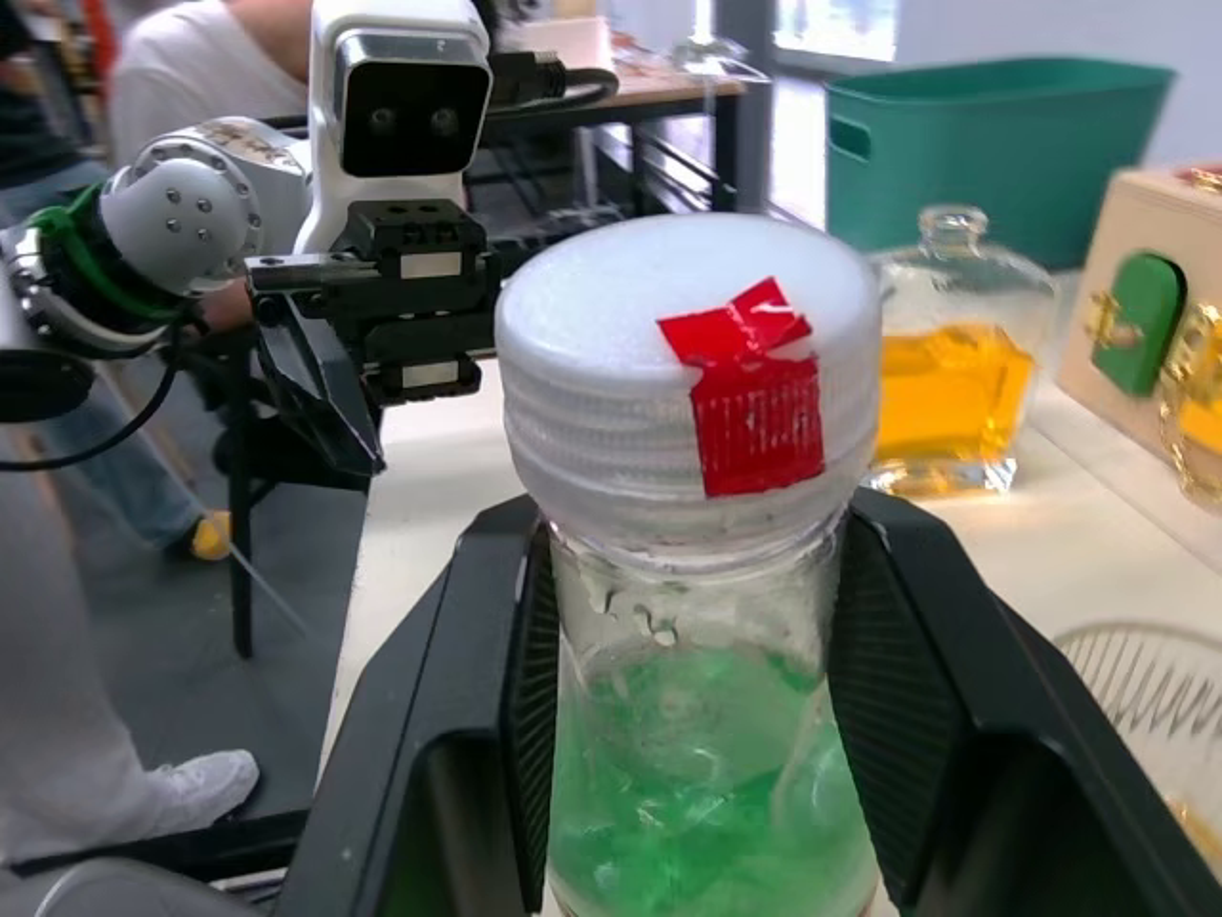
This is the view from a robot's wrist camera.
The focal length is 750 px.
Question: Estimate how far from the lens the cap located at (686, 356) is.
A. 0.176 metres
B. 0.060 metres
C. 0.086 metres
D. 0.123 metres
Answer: B

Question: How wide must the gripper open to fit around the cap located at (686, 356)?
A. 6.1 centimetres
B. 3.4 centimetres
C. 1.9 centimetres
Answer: B

